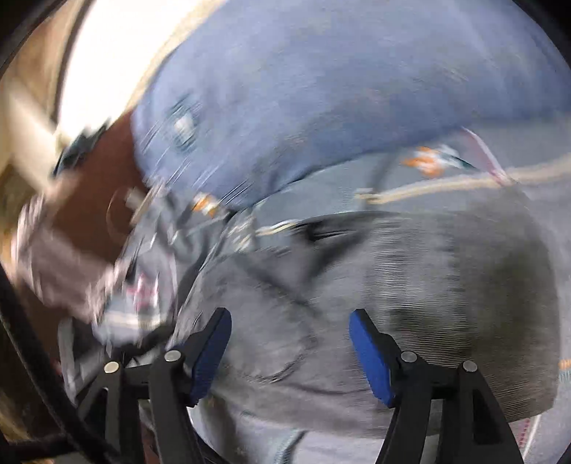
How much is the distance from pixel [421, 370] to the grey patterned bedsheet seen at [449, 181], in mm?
267 millimetres
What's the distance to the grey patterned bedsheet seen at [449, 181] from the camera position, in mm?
232 millimetres
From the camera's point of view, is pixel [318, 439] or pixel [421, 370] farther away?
pixel [318, 439]
